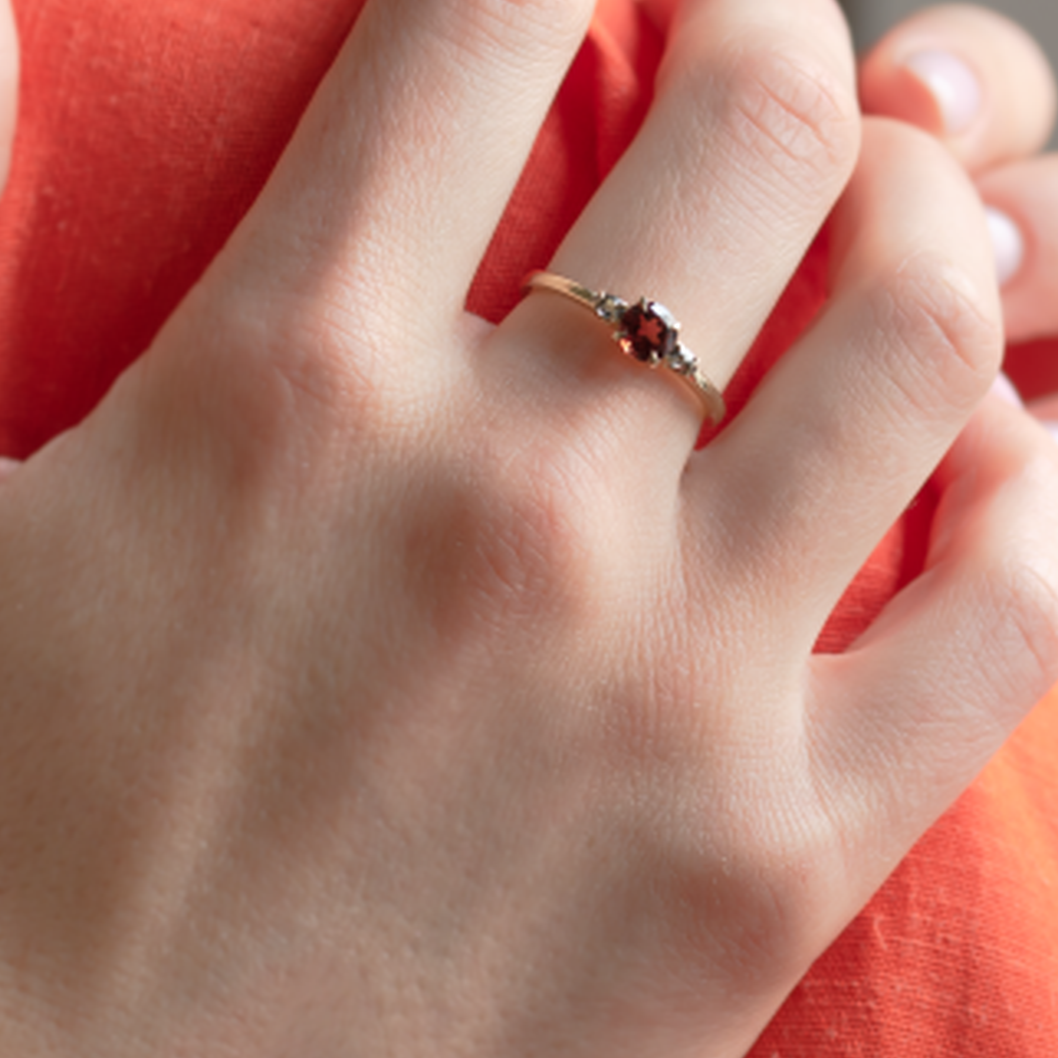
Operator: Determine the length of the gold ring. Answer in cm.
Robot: Roughly 1.9 cm.
